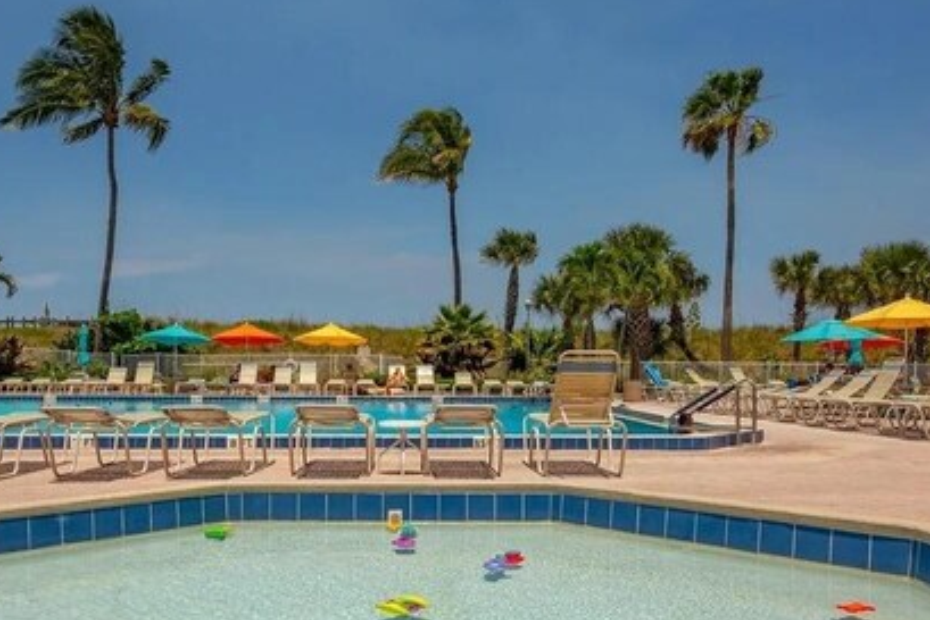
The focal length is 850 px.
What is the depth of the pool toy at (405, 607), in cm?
447.7
